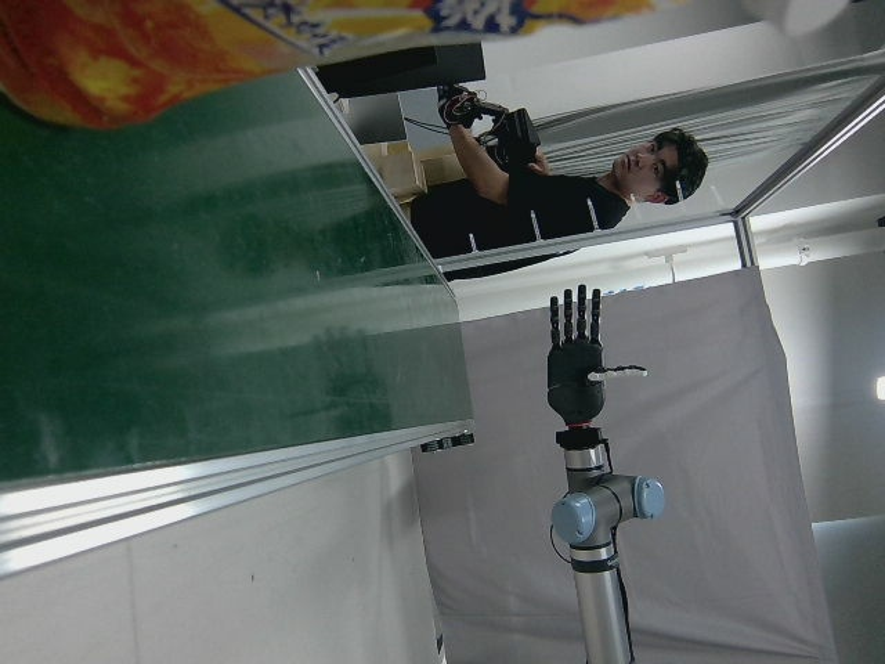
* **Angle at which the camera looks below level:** 6 degrees
